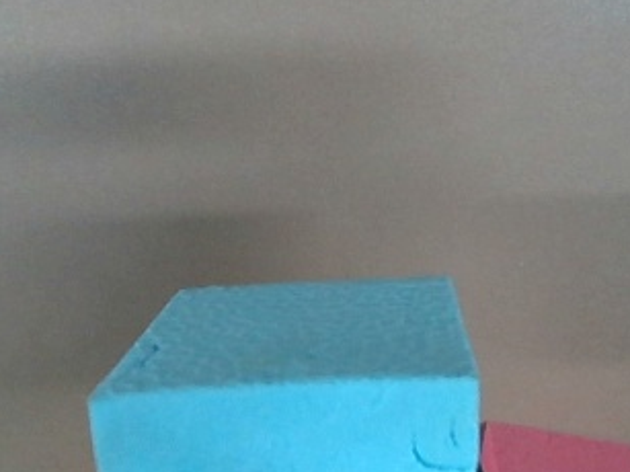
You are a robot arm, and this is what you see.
### What's the distance from my viewpoint to the spot at (589, 306)? Reply in plain English.
About 11.7 inches from the camera.

### Is the spot at (175, 276) nearer the camera than the light blue block at (288, 446), or is it the reverse? Reply in plain English.
The light blue block at (288, 446), I think.

### The spot at (74, 442) is how far from the camera? Reply in plain English.
Maybe 13.4 inches.

### Camera-to-spot at (571, 261) range? Reply in plain English.
I'd estimate 11.6 inches.

### what is distance between the spot at (175, 276) and the light blue block at (288, 446)
Reply in plain English.
Just about 8.1 inches.

### Tell me the distance between the camera and the spot at (493, 452). Reply in plain English.
Roughly 11.7 inches.

### dist the spot at (493, 452) to the spot at (187, 81)? Reply in plain English.
About 7.0 inches, straight-line.

